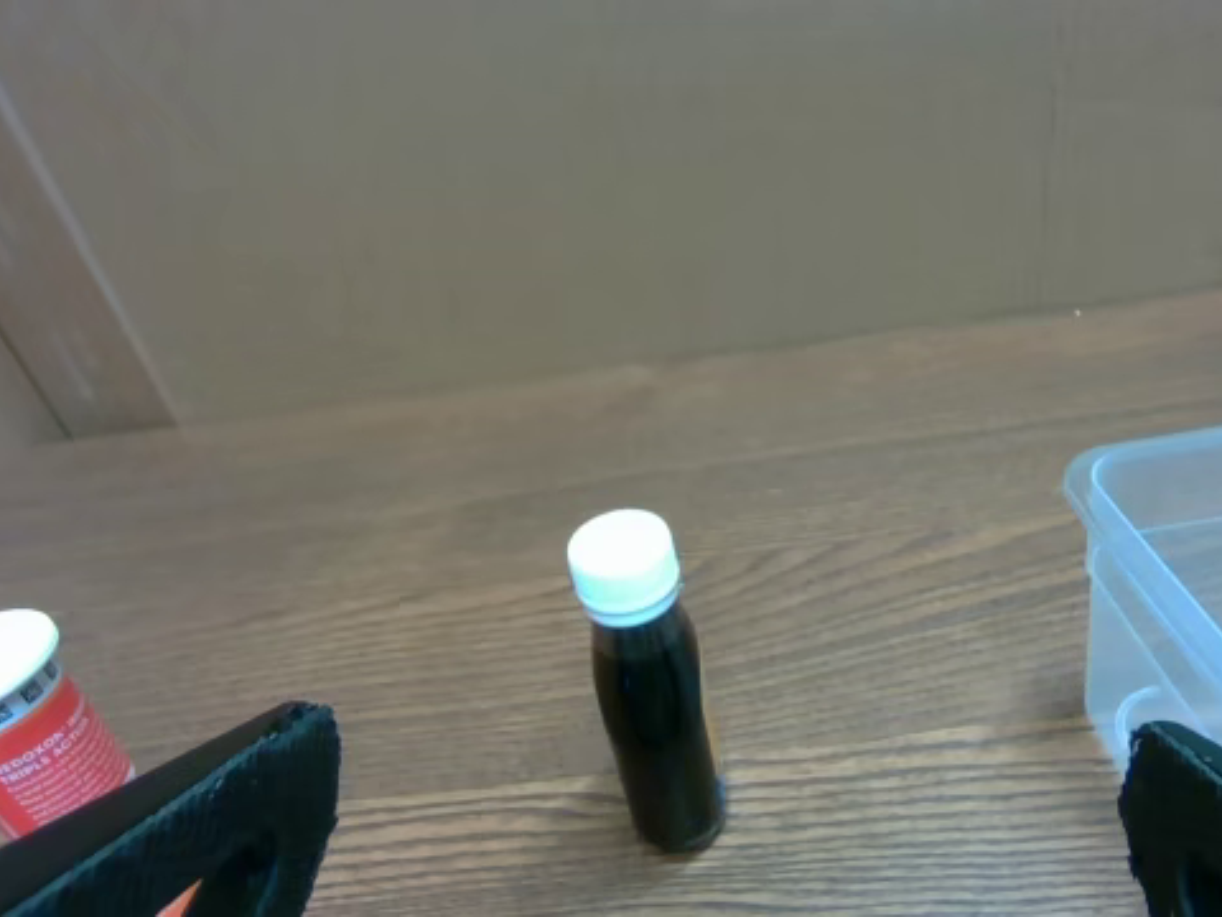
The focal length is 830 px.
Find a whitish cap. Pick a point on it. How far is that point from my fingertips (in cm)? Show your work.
Where the fingertips would meet: pixel (721, 753), depth ≈ 9.5 cm
Whitish cap: pixel (619, 548), depth ≈ 23.1 cm
Forward = object depth − fingertip depth = 23.1 − 9.5 = 13.6 cm
Right of the fingertips ≈ -3.0 cm
Down from the fingertips ≈ -0.9 cm
Total distance = √(forward² + right² + down²) = √(13.6² + (-3.0)² + (-0.9)²) = 14.0 cm
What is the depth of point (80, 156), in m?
0.545
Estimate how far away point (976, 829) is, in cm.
26.3
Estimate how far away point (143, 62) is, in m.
0.515
